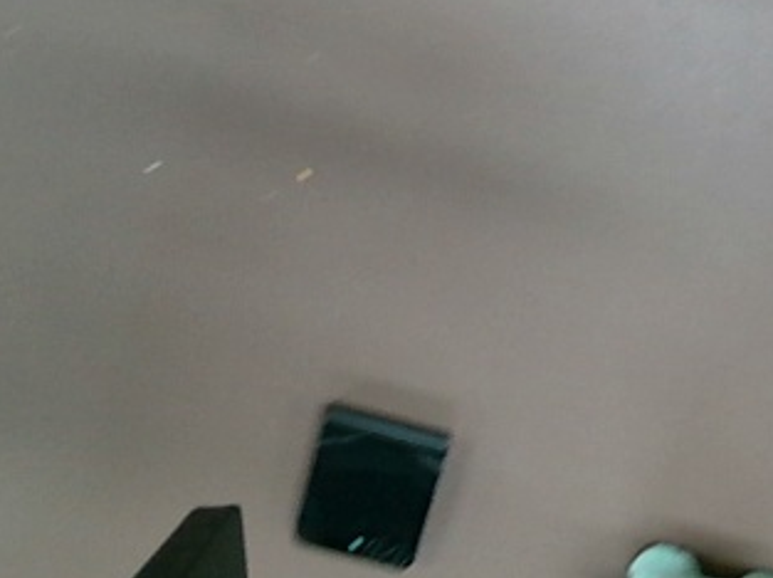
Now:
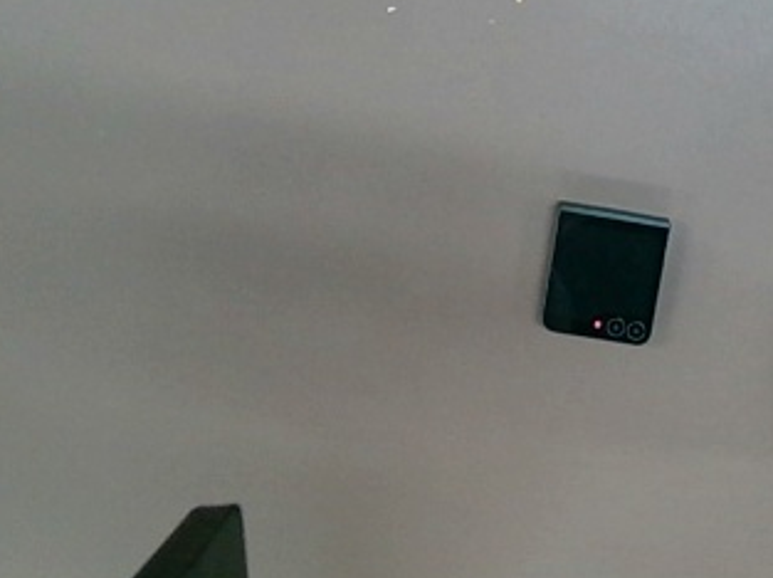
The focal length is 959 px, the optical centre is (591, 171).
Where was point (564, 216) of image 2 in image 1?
[331, 424]
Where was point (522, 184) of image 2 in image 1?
[287, 377]
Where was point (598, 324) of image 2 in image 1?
[359, 542]
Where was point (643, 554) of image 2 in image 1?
out of view
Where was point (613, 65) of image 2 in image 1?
[406, 261]
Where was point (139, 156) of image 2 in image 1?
out of view
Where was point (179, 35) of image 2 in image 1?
out of view
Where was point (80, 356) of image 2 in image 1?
out of view
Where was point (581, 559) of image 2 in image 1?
out of view
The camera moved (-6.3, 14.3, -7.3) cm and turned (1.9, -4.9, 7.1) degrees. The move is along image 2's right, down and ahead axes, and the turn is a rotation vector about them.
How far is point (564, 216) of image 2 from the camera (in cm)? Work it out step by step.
Same point in image 1: (331, 424)
Lens distortion: small
With the camera's turn undone = (331, 424) rotated by (-1.9, 4.9, -7.1) degrees = (450, 478)
Parallax in y = 478 - 216 = 262 px
Pixels from centre = 478 - 171 = 307 px
Depth = (focal length * move down - pixels from centre * move ahead) / parallax = (959 * 14.3 - 307 * (-7.3)) / 262 = (13713.7 - (-2241.1)) / 262 = 15954.8 / 262 = 60.9 cm
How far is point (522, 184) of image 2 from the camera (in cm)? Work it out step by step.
Same point in image 1: (287, 377)
Lens distortion: small
With the camera's turn undone = (287, 377) rotated by (-1.9, 4.9, -7.1) degrees = (402, 436)
Parallax in y = 436 - 184 = 252 px
Pixels from centre = 436 - 171 = 265 px
Depth = (focal length * move down - pixels from centre * move ahead) / parallax = (959 * 14.3 - 265 * (-7.3)) / 252 = (13713.7 - (-1934.5)) / 252 = 15648.2 / 252 = 62.1 cm
